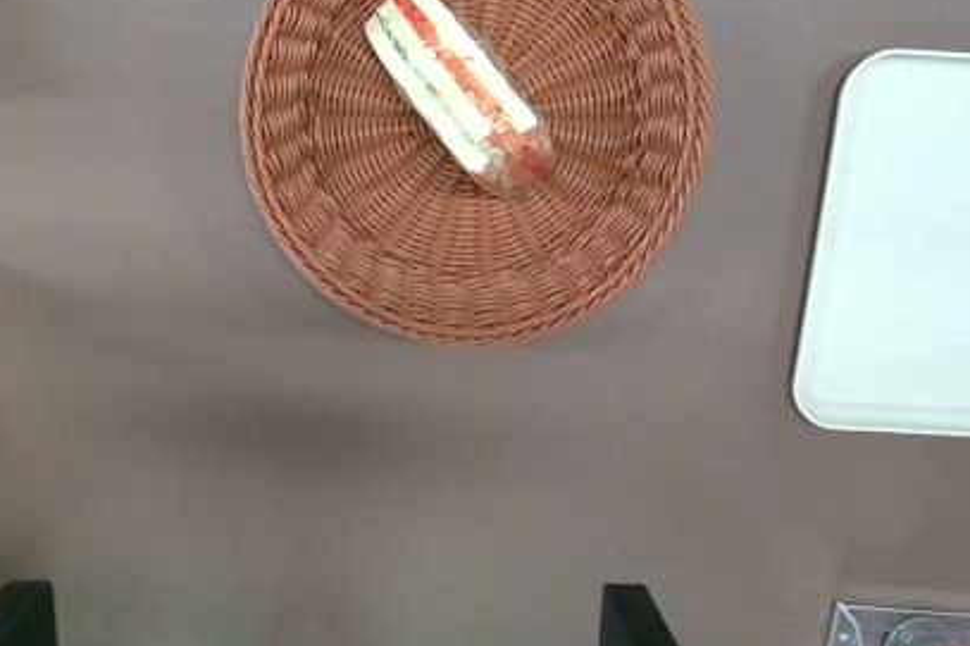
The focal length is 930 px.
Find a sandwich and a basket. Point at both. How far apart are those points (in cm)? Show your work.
Sandwich: at (461, 87), depth ≈ 52.6 cm
Basket: at (349, 227), depth ≈ 63.2 cm
Difference across the image ≈ 10.0 cm
Depth difference = 63.2 - 52.6 = 10.6 cm
Straight-line distance = √(difference across the image² + depth difference²) = √(10.0² + 10.6²) = 14.6 cm
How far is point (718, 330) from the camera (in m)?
0.659
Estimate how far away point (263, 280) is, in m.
0.662
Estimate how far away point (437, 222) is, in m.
0.634
